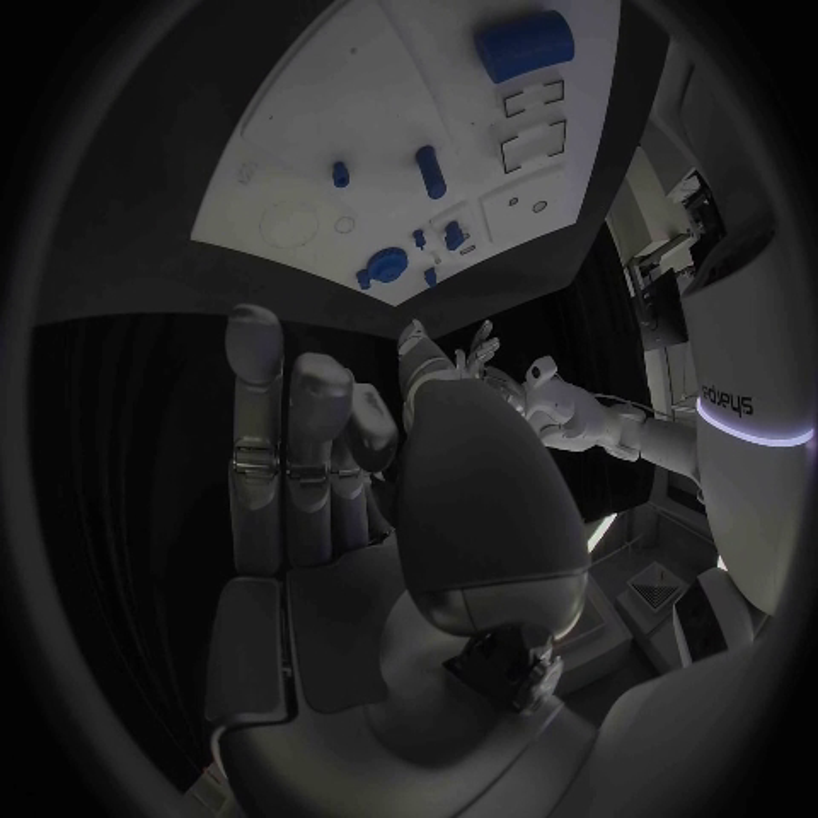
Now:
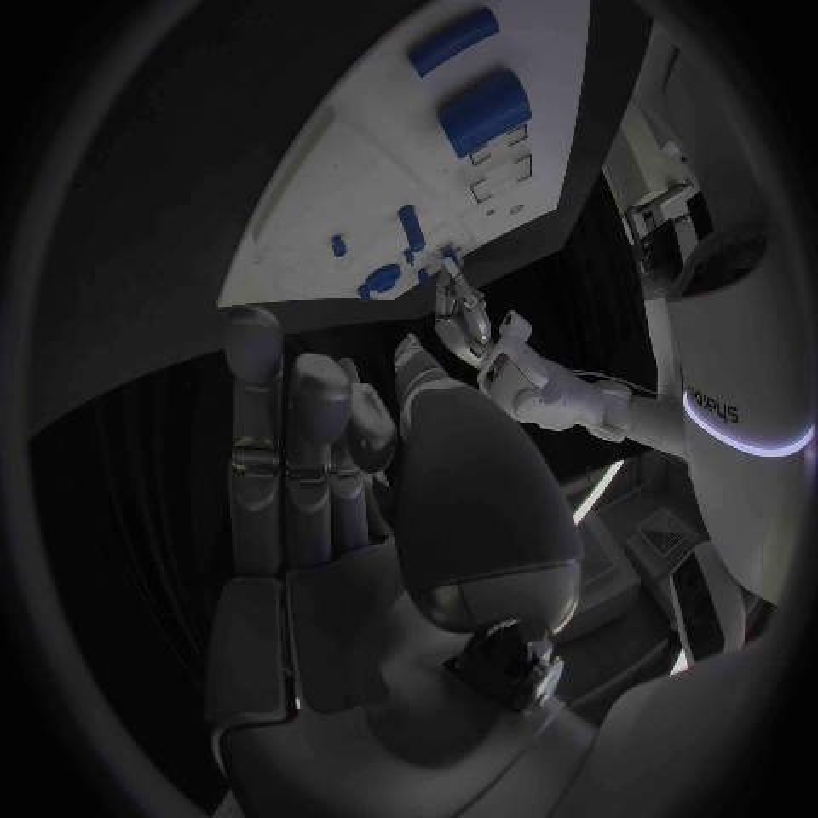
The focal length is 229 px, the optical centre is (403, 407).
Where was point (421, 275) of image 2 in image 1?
[429, 276]
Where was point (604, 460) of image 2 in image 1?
[598, 513]
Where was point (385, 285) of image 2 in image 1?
[389, 273]
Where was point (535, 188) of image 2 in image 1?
[561, 182]
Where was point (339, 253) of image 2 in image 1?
[340, 185]
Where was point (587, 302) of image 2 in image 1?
[587, 349]
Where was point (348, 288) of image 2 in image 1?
[346, 269]
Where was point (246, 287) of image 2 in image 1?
[227, 221]
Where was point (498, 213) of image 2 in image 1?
[520, 207]
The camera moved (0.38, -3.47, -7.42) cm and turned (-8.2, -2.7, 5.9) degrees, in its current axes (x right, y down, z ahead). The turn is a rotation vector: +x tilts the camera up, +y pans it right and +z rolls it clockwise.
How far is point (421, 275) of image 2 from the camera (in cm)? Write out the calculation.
Match in image 1: (429, 276)
Lens distortion: too large to triangulate
Estimated depth ≈ 40.0 cm
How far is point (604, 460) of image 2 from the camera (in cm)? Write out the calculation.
Match in image 1: (598, 513)
Lens distortion: too large to triangulate
Estimated depth ≈ 107.0 cm
